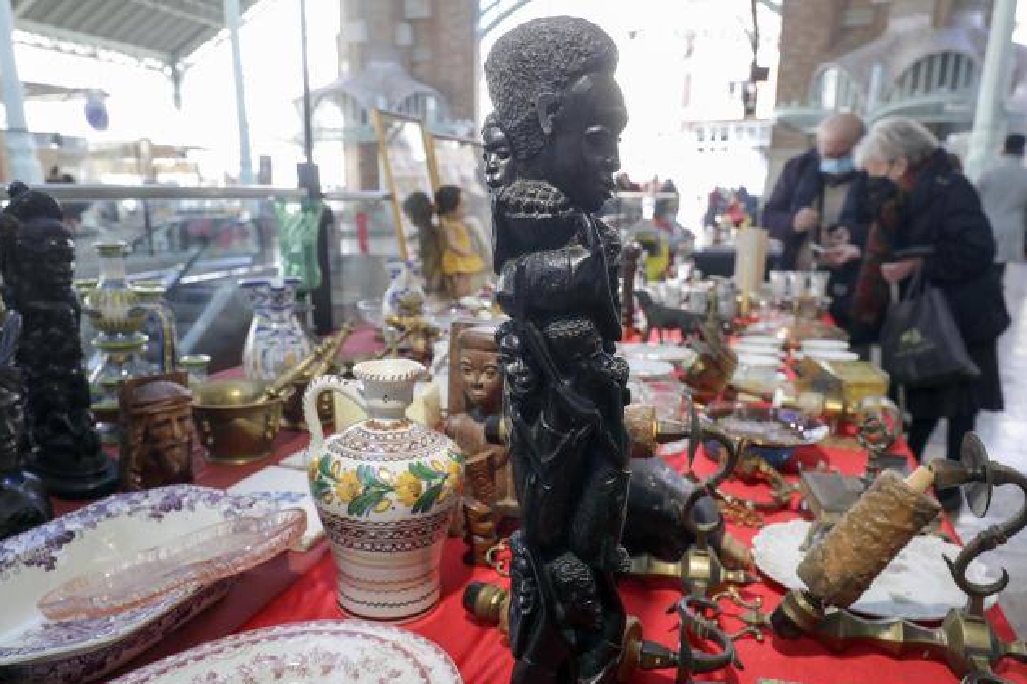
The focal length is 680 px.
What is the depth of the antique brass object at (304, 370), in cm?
161.1
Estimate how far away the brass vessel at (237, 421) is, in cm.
147.6
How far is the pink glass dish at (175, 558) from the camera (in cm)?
91.9
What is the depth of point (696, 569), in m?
1.017
